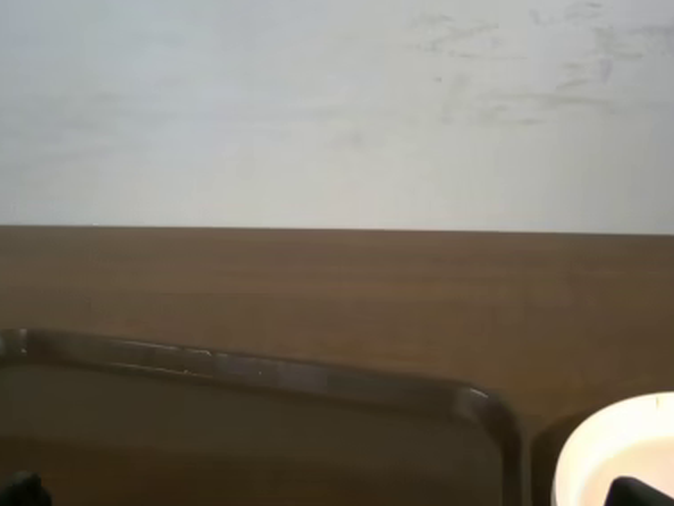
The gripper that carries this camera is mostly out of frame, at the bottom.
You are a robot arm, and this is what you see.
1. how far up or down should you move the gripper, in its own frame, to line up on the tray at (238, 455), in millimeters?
163 mm down
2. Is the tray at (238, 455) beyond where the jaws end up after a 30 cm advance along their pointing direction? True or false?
false
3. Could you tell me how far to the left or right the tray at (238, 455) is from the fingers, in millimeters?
51 mm left
